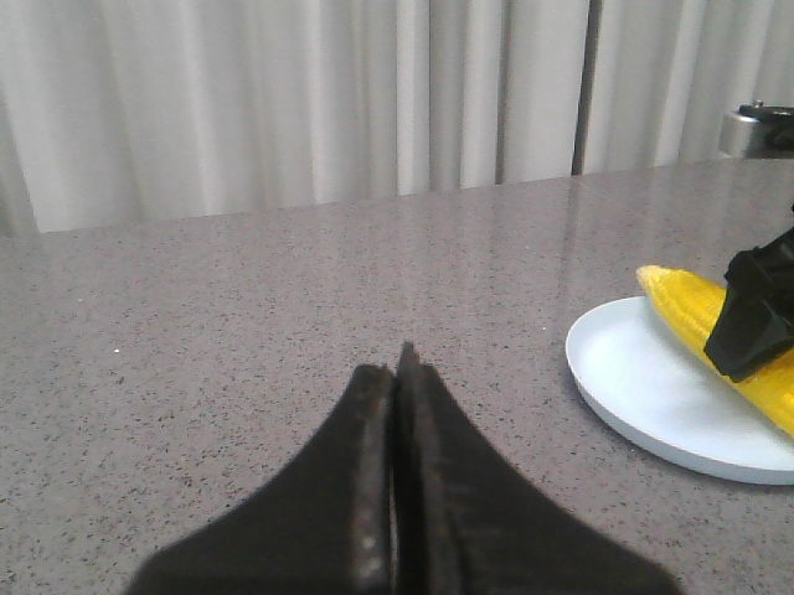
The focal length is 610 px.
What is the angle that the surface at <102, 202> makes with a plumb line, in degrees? Around 0°.
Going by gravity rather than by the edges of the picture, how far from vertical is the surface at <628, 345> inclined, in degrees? Around 82°.
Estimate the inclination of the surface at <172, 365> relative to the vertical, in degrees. Around 90°.
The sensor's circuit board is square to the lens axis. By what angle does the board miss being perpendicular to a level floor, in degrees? Around 28°.
